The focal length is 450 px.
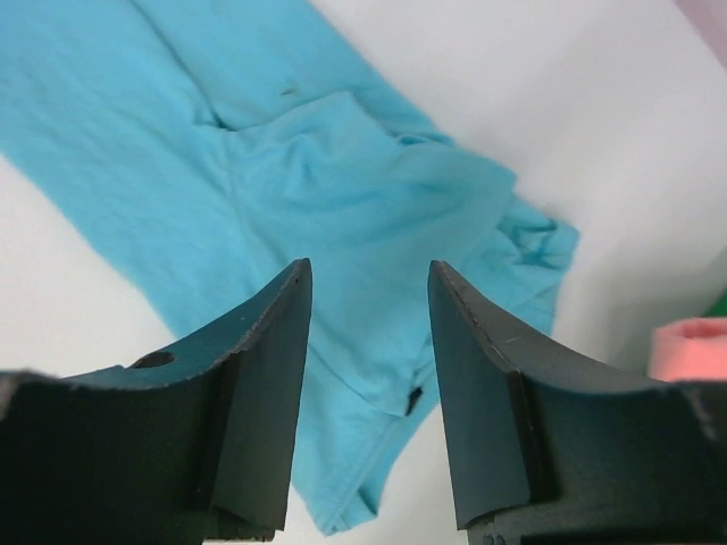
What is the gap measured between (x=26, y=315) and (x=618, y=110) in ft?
1.453

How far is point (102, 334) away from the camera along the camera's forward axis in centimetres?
28.7

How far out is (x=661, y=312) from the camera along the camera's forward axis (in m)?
0.336

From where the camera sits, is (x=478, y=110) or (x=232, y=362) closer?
(x=232, y=362)

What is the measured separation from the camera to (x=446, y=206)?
315mm

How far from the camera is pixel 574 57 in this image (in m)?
0.353

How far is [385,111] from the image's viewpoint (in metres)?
0.322

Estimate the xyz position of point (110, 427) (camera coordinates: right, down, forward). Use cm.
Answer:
(-2.6, 1.7, 4.3)

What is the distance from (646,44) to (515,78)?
0.362ft

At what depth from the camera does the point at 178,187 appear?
29.9 cm

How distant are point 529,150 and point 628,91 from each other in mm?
96

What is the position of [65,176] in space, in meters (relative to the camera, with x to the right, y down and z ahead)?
(-0.202, -0.051, 0.290)

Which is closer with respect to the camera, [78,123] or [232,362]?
[232,362]

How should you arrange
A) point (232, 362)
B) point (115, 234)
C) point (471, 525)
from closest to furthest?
point (232, 362), point (471, 525), point (115, 234)

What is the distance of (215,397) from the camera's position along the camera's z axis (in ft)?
0.216

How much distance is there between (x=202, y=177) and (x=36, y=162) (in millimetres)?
104

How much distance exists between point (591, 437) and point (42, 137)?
1.161ft

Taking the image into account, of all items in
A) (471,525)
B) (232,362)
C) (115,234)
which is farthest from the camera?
(115,234)

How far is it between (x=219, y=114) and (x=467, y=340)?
0.902ft

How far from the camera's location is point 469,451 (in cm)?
9.1

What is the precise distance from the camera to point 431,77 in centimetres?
33.6

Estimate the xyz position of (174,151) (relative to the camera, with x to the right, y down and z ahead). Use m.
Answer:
(-0.135, -0.070, 0.301)

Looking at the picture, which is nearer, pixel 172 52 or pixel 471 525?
pixel 471 525
